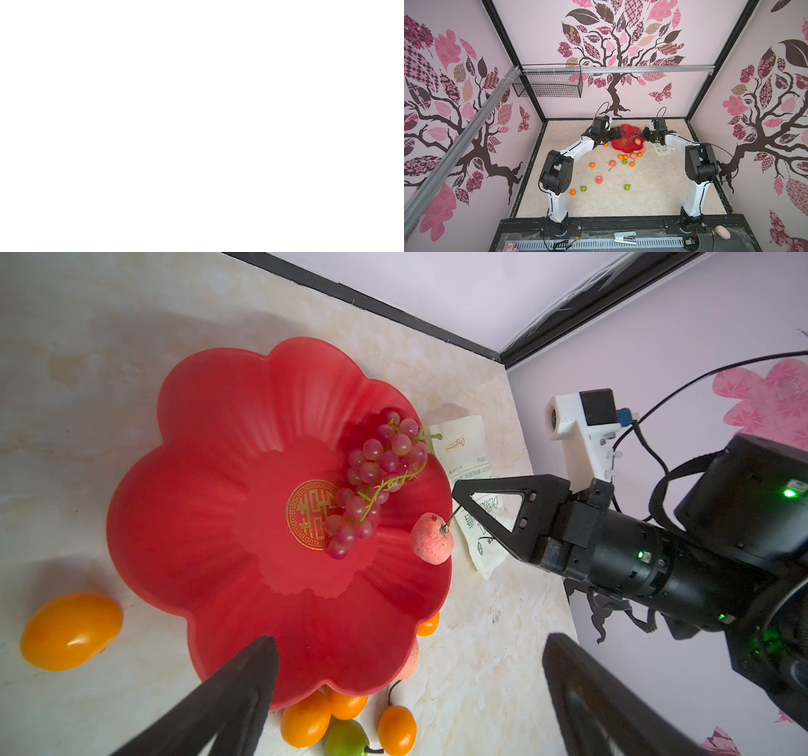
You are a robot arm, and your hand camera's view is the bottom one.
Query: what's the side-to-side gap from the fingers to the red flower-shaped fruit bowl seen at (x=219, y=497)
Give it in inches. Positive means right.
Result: -5.2
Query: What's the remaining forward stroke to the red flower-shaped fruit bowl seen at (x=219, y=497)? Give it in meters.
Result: 0.120
